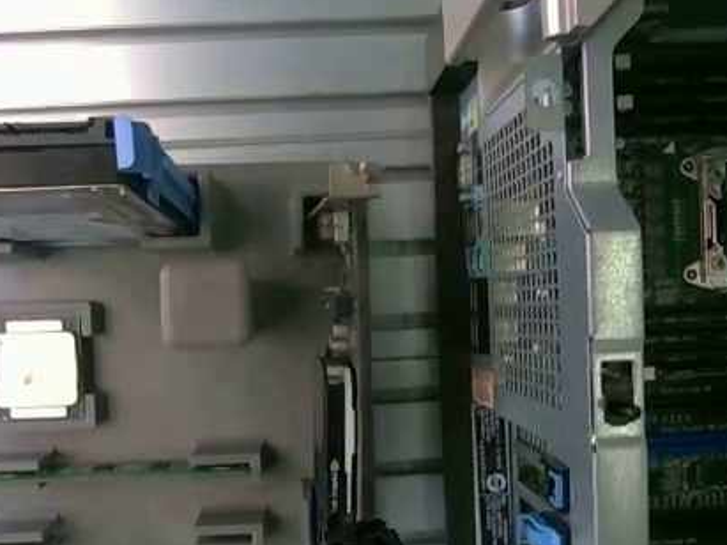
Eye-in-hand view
Compute the norm of the vector from the gpu at (336,414) to the holder at (206,414).

Approx. 10 cm

Please tell me the depth of pixel (466,158) as seen from the camera.

Approx. 36 cm

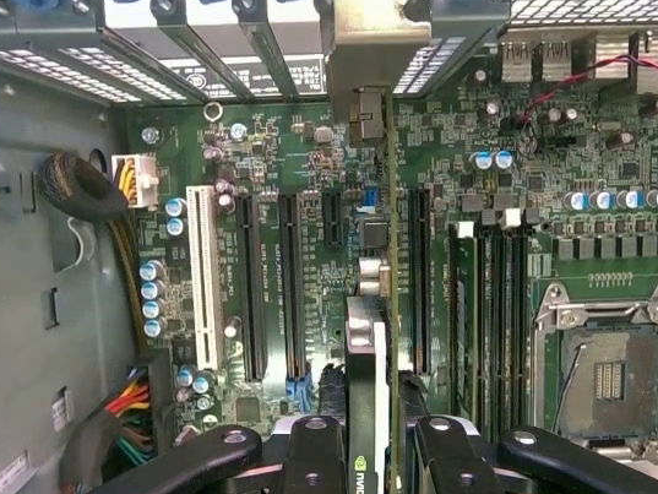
Compute the norm of the vector from the green motherboard at (321,171) to the perforated slot covers at (64,70).

Approx. 11 cm

Please tell me the depth of the green motherboard at (321,171) as seen from the camera.

Approx. 23 cm

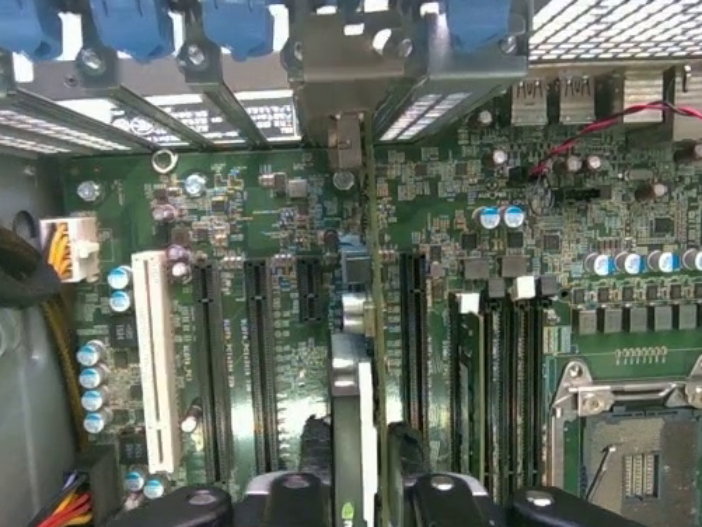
Compute the norm of the vector from the empty processor socket at (641,452) to pixel (315,359).

Approx. 14 cm

Please tell me the depth of the green motherboard at (556,206) as seen from the camera.

Approx. 22 cm

